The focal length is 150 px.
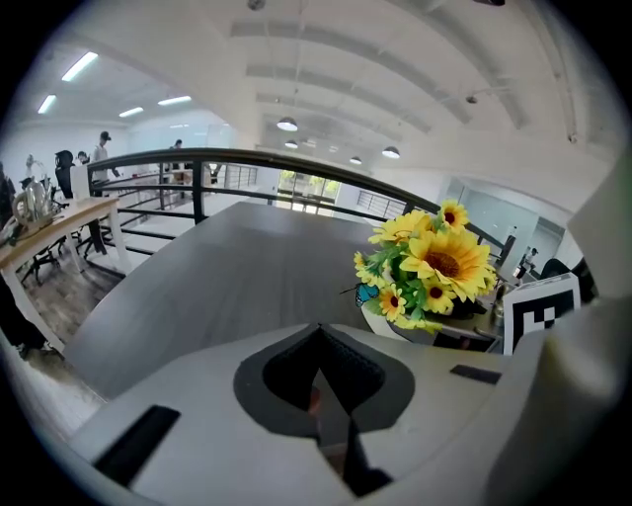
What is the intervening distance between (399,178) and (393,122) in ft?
6.320

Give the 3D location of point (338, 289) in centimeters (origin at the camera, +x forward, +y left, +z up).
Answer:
(28.1, -3.8, -7.5)

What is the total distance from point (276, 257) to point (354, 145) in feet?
21.011

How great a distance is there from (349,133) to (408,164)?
2342mm

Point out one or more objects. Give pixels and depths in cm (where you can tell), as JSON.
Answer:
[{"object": "sunflowers", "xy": [434, 261]}, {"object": "grey table", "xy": [236, 267], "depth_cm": 27.2}, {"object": "black railing", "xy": [197, 162], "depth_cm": 62.6}]

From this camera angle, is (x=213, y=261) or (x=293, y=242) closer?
(x=213, y=261)

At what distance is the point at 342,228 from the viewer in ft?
2.053

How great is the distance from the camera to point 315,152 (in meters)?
5.550

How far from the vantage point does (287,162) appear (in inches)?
27.92

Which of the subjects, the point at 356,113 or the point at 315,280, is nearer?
the point at 315,280

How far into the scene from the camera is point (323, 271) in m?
0.321

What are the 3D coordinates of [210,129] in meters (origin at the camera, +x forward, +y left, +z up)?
(3.041, 3.110, 3.487)

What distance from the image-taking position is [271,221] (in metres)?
0.526

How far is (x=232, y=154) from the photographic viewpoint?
2.095ft

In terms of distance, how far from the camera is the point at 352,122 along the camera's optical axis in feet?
12.845

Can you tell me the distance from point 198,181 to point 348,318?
39.23 inches

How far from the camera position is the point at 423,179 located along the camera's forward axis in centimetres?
376.0

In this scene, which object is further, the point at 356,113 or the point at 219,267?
the point at 356,113
